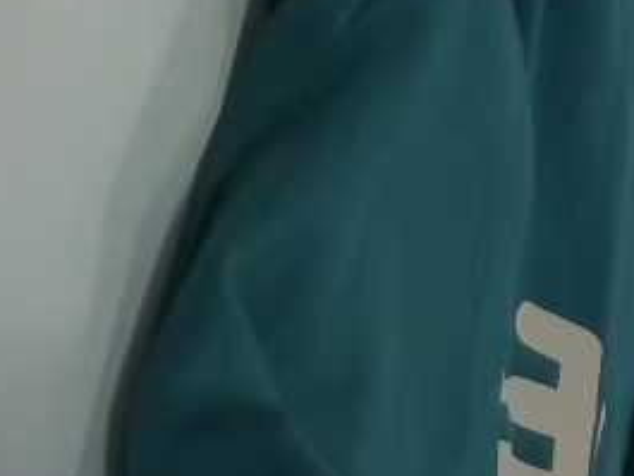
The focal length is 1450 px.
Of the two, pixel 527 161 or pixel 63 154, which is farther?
pixel 527 161

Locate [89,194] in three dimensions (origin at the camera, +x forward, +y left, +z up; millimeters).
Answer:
(195, 30, 6)

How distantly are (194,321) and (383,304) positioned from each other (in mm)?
48

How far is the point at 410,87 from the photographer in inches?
9.38

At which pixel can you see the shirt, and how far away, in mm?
(439, 340), 271 mm

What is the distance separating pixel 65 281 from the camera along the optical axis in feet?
0.623

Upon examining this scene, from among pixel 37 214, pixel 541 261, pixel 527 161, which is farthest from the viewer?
pixel 541 261

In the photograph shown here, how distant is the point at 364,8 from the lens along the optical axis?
0.234 m

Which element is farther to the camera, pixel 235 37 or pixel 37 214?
pixel 235 37

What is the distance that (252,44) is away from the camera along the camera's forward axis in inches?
9.14

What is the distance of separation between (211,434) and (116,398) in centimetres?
1.5

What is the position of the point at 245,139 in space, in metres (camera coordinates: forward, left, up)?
(0.224, 0.011, 0.015)

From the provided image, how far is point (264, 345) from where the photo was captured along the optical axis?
209 millimetres

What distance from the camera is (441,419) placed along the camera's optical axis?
11.04 inches

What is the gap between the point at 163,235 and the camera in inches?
8.37

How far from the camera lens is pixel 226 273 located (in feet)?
0.666

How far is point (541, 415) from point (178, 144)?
7.48 inches
